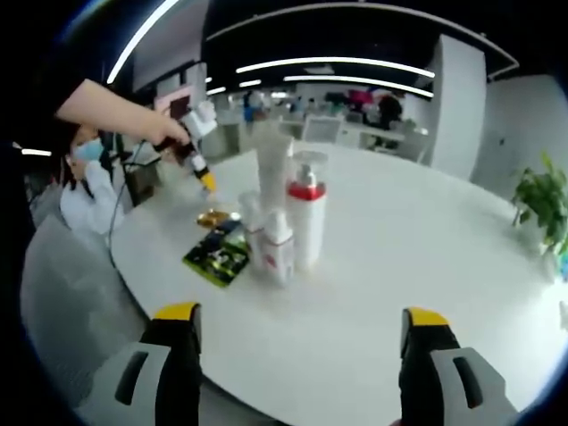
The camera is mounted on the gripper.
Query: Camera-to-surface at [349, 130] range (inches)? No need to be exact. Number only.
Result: 83
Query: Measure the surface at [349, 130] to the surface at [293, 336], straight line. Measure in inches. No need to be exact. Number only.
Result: 94
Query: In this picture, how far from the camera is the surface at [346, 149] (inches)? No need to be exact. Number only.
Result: 39
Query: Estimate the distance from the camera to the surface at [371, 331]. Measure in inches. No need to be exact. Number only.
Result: 7
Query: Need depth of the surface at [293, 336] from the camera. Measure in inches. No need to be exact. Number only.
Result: 7
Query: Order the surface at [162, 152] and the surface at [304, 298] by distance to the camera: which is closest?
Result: surface at [304, 298]
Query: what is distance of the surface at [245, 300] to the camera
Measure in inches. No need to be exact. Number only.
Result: 9
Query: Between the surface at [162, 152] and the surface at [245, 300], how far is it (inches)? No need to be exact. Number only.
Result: 14
